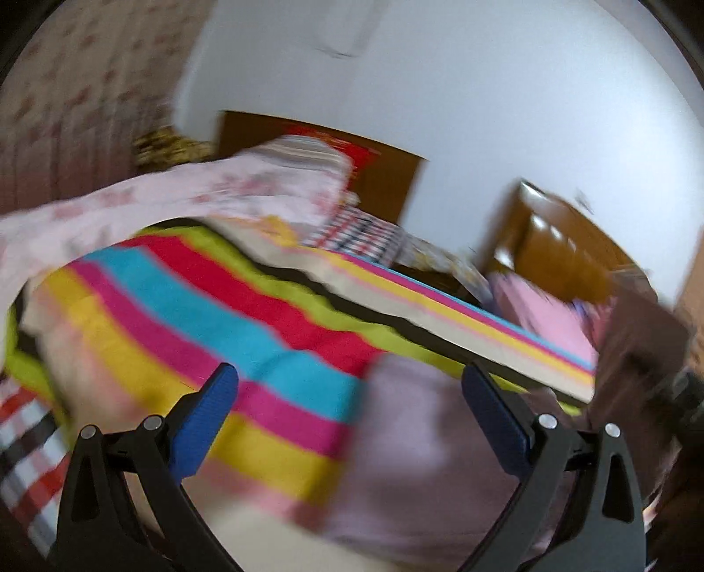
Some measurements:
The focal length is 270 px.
How far away does the point at (x=353, y=196) sit from the point where this was shot, in meters? Reply in plain English. -> The point at (x=353, y=196) is at a depth of 1.56 meters.
How far from the camera would you say the point at (x=306, y=155) is, in meters? Reply in plain English. -> The camera sees the point at (x=306, y=155) at a depth of 1.24 meters.
Point to the striped blanket. Not visible? Then just say 'null'. -> (x=229, y=308)
